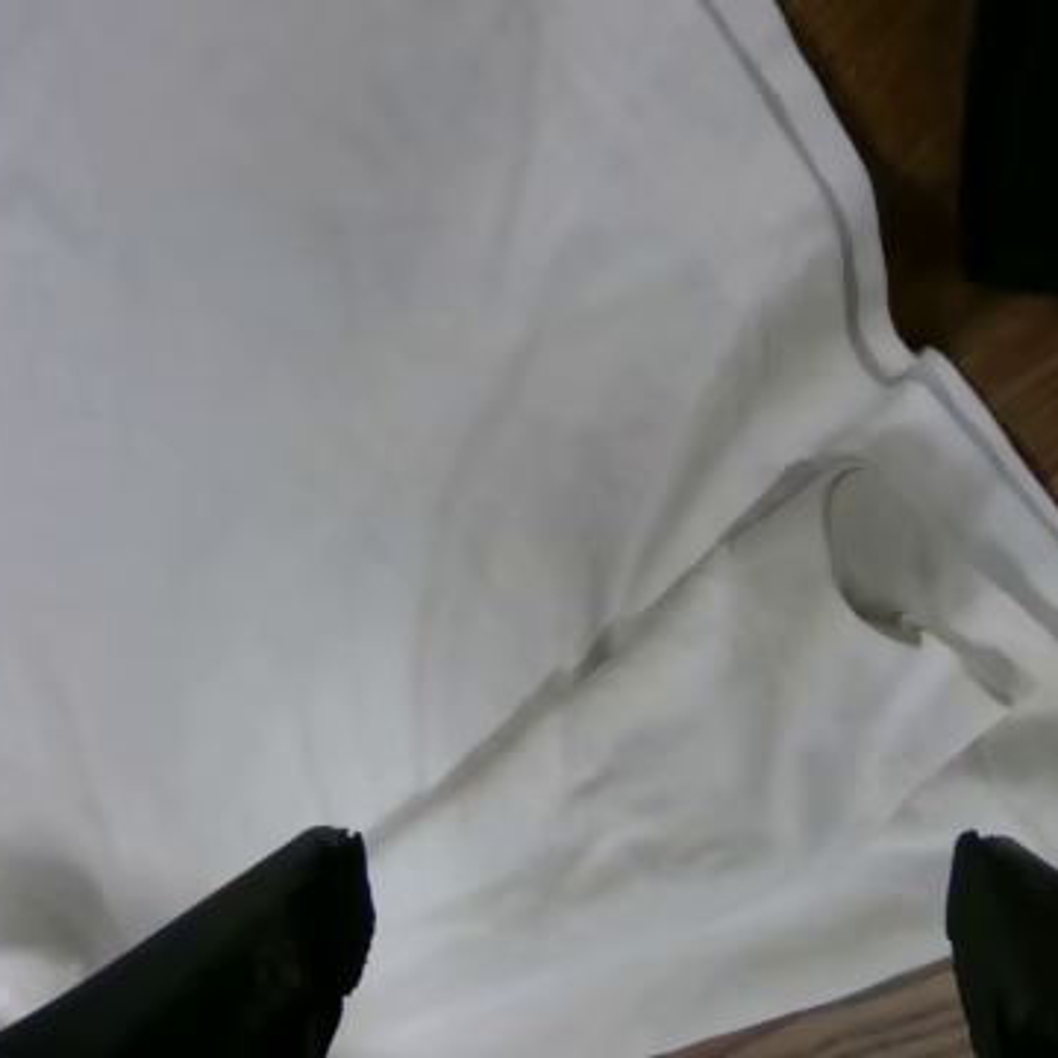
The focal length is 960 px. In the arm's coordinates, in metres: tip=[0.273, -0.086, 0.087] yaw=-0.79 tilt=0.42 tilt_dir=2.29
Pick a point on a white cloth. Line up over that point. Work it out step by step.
White cloth: at (368, 474)
Going straight down, the gripper lands at: (880, 521)
Gap right in the picture ≈ -0.123 m
Gap up in the picture ≈ -0.010 m (measured in the arm's xy plane; from this camera angle, the point appears above the landing spot)
Picture right, in the arm's axes = (cos(yaw), sin(yaw)) = (cos(-0.79), sin(-0.79)) = (0.704, -0.710)
Picture up, in the arm's axes = (-sin(yaw), cos(yaw)) = (0.710, 0.704)
Move = gap right × picture right + gap up × picture up = -0.123 × (0.704, -0.710) + (-0.010) × (0.710, 0.704) = (-0.094, 0.080) m
New position = tip + move = (0.273, -0.086) + (-0.094, 0.080) = (0.179, -0.006) m
Distance to move = √((-0.094)² + 0.080²) = 0.123 m
Lined up to begin with (within 0.02 m)? 0.123 ≥ 0.02, so no
